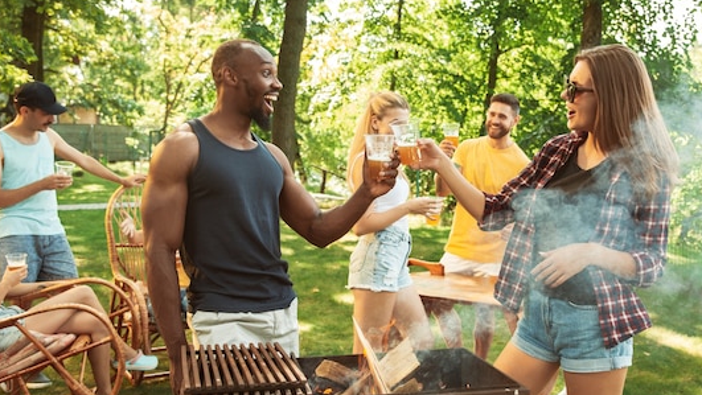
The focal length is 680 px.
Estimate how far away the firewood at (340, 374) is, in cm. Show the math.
Opposite edges: (317, 365), (356, 379)
Actual size ≈ 15.0 cm
Size in the image = √((356 − 317)² + (379 − 365)²) = 41 px
Depth = focal length × actual size ÷ size in the image = 680 × 15.0 ÷ 41 = 248.8 cm
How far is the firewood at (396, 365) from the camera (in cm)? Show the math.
Opposite edges: (382, 379), (415, 352)
Actual size ≈ 14.8 cm
Size in the image = √((415 − 382)² + (379 − 352)²) = 43 px
Depth = focal length × actual size ÷ size in the image = 680 × 14.8 ÷ 43 = 234.0 cm
